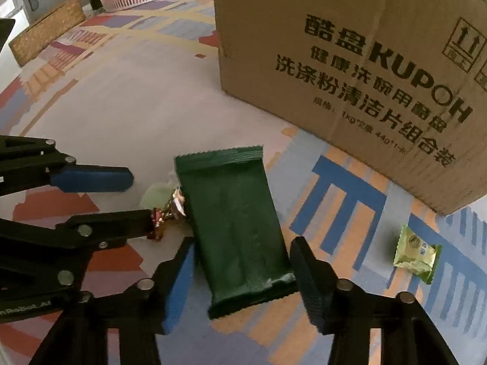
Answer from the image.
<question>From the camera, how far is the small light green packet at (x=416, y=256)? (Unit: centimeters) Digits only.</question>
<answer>10.8</answer>
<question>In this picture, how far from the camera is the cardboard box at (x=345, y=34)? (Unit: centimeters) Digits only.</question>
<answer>8.6</answer>
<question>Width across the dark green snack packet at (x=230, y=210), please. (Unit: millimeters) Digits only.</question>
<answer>45</answer>
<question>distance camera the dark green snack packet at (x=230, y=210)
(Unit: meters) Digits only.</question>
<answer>0.116</answer>
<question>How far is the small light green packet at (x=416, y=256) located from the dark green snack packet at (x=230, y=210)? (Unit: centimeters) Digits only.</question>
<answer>12.5</answer>
